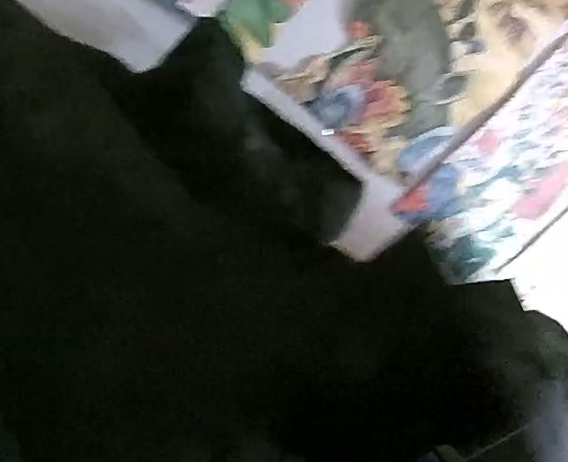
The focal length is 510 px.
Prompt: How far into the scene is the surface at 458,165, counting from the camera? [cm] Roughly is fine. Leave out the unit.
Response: 64

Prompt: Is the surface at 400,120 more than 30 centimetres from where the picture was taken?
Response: yes

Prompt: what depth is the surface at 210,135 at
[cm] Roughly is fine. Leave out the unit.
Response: 34

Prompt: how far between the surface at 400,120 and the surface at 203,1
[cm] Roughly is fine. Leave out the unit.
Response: 27

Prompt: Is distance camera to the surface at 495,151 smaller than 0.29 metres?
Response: no

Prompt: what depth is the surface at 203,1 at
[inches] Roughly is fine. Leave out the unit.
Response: 16

